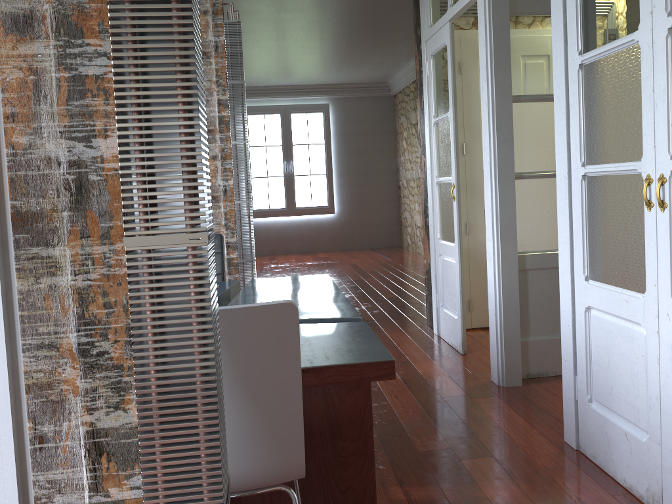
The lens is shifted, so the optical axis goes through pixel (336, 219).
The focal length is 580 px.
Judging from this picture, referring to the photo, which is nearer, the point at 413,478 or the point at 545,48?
the point at 413,478

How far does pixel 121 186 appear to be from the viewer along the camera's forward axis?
79 cm

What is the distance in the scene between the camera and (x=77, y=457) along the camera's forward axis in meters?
0.83

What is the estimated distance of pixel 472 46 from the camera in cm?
439

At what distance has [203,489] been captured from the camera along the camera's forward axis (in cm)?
83

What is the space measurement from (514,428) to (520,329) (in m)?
0.67

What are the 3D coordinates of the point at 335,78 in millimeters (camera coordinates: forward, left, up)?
(9831, 6, 2387)

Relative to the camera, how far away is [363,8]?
19.8ft

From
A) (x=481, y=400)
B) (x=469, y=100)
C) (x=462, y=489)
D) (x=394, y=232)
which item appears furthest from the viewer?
(x=394, y=232)

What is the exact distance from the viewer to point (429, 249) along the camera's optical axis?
4545 millimetres

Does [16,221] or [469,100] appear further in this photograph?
[469,100]

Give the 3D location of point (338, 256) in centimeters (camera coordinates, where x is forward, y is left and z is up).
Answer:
(980, -4, -62)

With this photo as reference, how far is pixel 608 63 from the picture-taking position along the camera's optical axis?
2096 millimetres

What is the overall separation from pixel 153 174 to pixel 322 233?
384 inches

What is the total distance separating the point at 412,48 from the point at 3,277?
302 inches

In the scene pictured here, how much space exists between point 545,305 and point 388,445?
4.41 feet

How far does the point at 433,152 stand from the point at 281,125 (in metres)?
6.42

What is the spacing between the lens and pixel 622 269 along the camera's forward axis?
2085 mm

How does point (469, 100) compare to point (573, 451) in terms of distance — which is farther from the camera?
point (469, 100)

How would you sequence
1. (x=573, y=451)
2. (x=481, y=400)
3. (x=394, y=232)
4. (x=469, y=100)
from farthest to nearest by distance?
(x=394, y=232) > (x=469, y=100) > (x=481, y=400) > (x=573, y=451)

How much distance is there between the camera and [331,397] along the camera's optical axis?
2.07 meters

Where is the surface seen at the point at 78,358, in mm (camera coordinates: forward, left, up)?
(821, 364, -197)

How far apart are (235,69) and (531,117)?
1910 mm
